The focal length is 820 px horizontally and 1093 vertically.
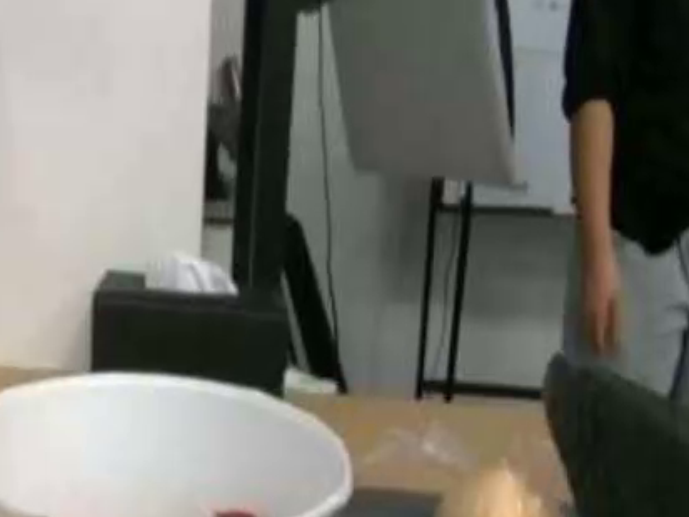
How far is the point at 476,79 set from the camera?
193.2cm

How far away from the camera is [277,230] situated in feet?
3.551

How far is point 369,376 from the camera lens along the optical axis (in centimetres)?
307.9

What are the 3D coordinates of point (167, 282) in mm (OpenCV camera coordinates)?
(-192, 17, 866)

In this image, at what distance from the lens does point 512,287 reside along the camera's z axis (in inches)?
120.23

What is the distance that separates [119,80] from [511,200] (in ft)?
7.165

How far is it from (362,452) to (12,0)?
1.760 ft

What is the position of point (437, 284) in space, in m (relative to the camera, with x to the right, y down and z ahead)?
(0.314, 0.072, 3.013)

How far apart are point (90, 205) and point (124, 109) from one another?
91 millimetres

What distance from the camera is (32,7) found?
88.3 centimetres

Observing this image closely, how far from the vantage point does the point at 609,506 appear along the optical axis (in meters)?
0.123

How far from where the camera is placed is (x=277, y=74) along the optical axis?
3.485 feet

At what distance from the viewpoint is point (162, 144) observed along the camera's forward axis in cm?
91.8

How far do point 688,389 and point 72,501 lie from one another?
1609 mm

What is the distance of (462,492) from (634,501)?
505 mm

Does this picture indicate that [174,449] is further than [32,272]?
No

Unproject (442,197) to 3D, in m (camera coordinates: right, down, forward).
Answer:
(0.319, -0.153, 2.954)

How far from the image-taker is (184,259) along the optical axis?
0.873 metres

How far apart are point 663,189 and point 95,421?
1.541 m
